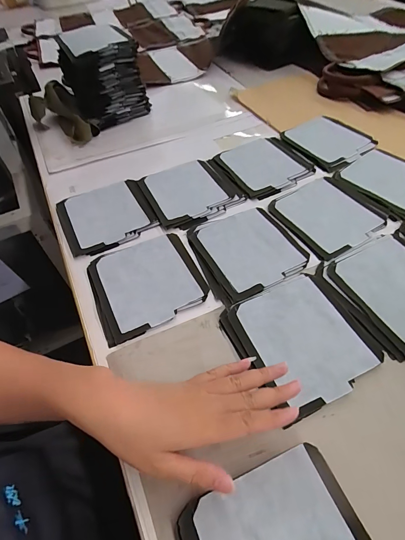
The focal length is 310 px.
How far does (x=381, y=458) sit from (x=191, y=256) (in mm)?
300

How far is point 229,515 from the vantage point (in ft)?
0.808

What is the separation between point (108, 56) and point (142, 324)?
19.94 inches

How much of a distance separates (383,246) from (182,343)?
0.298 metres

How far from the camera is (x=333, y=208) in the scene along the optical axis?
46.7cm

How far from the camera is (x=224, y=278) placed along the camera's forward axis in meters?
0.407

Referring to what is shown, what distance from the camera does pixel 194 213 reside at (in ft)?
1.571

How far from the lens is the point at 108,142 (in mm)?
630

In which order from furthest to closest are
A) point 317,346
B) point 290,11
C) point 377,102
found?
point 290,11 > point 377,102 > point 317,346

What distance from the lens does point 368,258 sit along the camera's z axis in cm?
40.8

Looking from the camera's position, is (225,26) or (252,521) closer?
(252,521)

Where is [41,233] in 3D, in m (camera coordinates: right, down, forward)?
(-0.365, -0.083, 0.706)

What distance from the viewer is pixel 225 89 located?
736mm

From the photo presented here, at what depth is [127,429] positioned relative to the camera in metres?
0.241

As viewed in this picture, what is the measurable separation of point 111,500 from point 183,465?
0.648 feet

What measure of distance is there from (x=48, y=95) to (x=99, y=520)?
2.400 feet

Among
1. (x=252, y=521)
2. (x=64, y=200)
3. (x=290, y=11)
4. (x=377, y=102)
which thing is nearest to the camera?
(x=252, y=521)

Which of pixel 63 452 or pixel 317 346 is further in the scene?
pixel 63 452

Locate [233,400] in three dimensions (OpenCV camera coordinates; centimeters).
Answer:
(2.7, 11.3, 26.9)

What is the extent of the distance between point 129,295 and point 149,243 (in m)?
0.093

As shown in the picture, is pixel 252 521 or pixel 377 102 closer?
pixel 252 521

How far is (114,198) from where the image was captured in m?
0.508

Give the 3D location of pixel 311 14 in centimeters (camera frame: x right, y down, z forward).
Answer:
(27.7, -64.8, 79.3)
